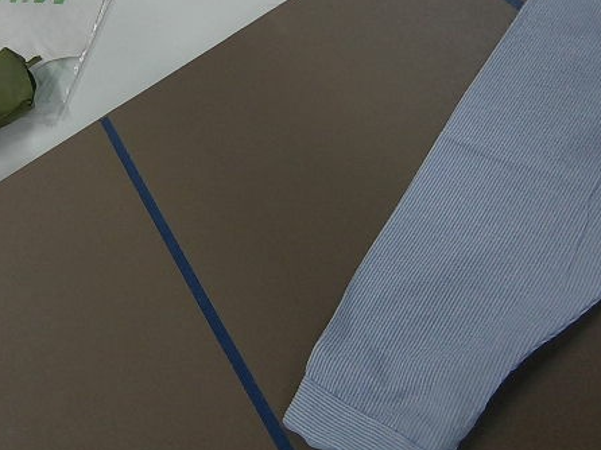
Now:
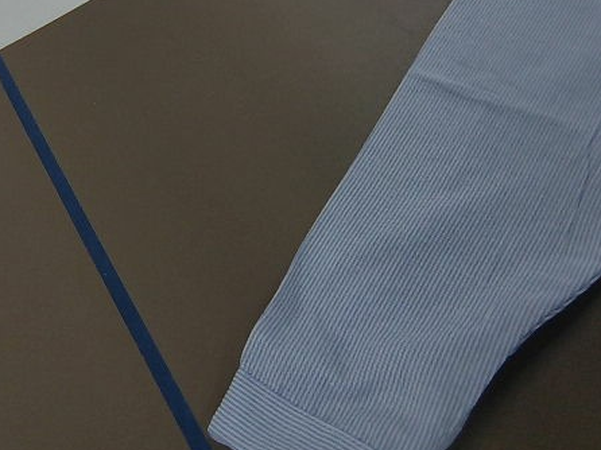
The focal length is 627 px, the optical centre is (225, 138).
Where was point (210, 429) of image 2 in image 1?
[284, 420]
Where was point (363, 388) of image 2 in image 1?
[398, 393]
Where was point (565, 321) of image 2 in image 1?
[560, 344]
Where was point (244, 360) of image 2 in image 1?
[308, 369]
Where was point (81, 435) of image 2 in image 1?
[187, 421]
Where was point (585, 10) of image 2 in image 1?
[594, 78]
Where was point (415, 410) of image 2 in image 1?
[438, 410]
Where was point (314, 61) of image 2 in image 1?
[363, 123]
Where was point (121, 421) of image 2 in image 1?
[217, 411]
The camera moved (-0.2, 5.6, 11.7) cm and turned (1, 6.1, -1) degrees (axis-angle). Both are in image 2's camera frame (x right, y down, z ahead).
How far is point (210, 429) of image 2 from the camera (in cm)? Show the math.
In image 1: (284, 420)
Lens distortion: small
Without the rotation = (284, 420) rotated by (-1, -6.1, 1) degrees = (212, 433)
Disparity in y = 433 − 429 = 4 px, too small to triangulate
Depth by eye ≈ 34.4 cm
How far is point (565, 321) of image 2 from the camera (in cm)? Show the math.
In image 1: (560, 344)
Lens distortion: small
Without the rotation = (560, 344) rotated by (-1, -6.1, 1) degrees = (477, 351)
Disparity in x = 477 − 565 = -88 px
Pixels from centre = 477 − 225 = 252 px
Depth = (focal length × move right − pixels from centre × move ahead) / disparity = (627 × (-0.2) − 252 × 11.7) / (-88) = (-125.4 − 2948.4) / (-88) = -3073.8 / (-88) = 34.9 cm
